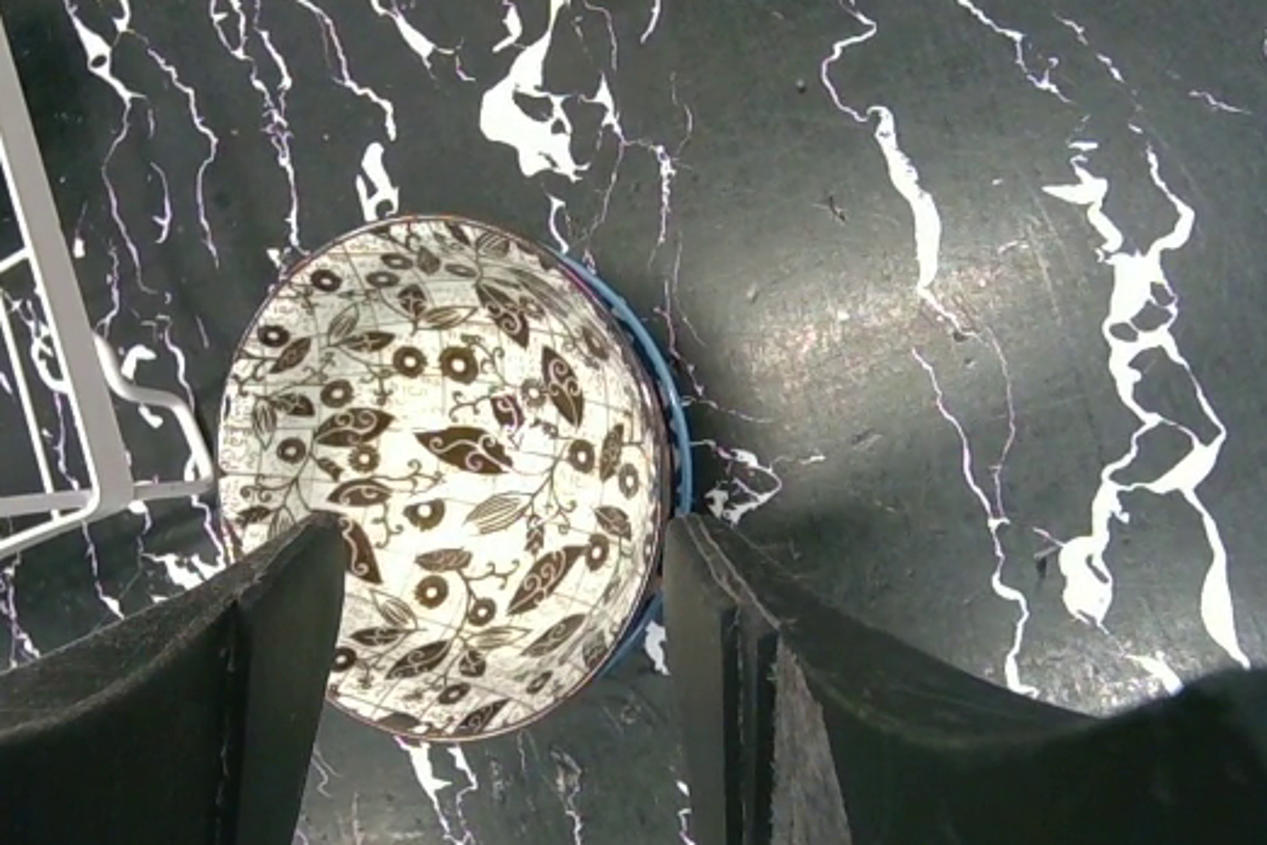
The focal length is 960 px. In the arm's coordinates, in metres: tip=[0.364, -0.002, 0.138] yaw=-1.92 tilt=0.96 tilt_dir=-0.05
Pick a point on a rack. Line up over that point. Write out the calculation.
Rack: at (1, 445)
Spot straight below the gripper: (637, 504)
Error right in the image ≈ -0.257 m
Error up in the image ≈ 0.012 m
Image right, in the arm's axes = (cos(yaw), sin(yaw)) = (cos(-1.92), sin(-1.92)) = (-0.342, -0.940)
Image up, in the arm's axes = (-sin(yaw), cos(yaw)) = (0.940, -0.342)
Move = error right · image right + error up · image up = -0.257 · (-0.342, -0.940) + 0.012 · (0.940, -0.342) = (0.099, 0.237) m
Target = tip + move = (0.364, -0.002) + (0.099, 0.237) = (0.463, 0.235) m
Length of the move = √(0.099² + 0.237²) = 0.257 m
Lined up already (within 0.02 m)? 0.257 ≥ 0.02, so no
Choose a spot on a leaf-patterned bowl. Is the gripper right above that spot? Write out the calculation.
Leaf-patterned bowl: at (433, 389)
Spot straight below the gripper: (637, 504)
Error right in the image ≈ -0.061 m
Error up in the image ≈ 0.028 m
Image right, in the arm's axes = (cos(yaw), sin(yaw)) = (cos(-1.92), sin(-1.92)) = (-0.342, -0.940)
Image up, in the arm's axes = (-sin(yaw), cos(yaw)) = (0.940, -0.342)
Move = error right · image right + error up · image up = -0.061 · (-0.342, -0.940) + 0.028 · (0.940, -0.342) = (0.047, 0.048) m
Target = tip + move = (0.364, -0.002) + (0.047, 0.048) = (0.411, 0.046) m
Length of the move = √(0.047² + 0.048²) = 0.067 m
Lined up (within 0.02 m)? 0.067 ≥ 0.02, so no
